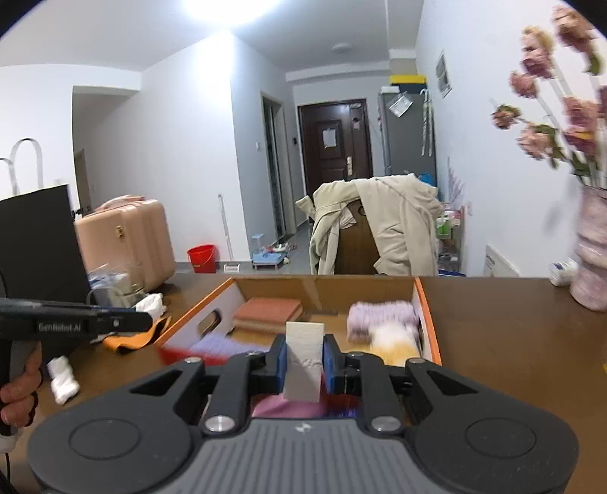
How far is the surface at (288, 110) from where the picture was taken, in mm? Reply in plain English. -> The surface at (288, 110) lies at roughly 4026 mm from the camera.
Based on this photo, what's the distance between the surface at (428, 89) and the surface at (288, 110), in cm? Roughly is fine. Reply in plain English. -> The actual distance between the surface at (428, 89) and the surface at (288, 110) is close to 244 cm.
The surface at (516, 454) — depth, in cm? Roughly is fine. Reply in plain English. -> The surface at (516, 454) appears at a camera distance of 4 cm.
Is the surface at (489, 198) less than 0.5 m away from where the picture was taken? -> No
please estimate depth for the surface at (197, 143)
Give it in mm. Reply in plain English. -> From the lens, the surface at (197, 143) is about 2664 mm away.
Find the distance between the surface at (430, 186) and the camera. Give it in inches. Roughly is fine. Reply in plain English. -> The depth of the surface at (430, 186) is 40 in.
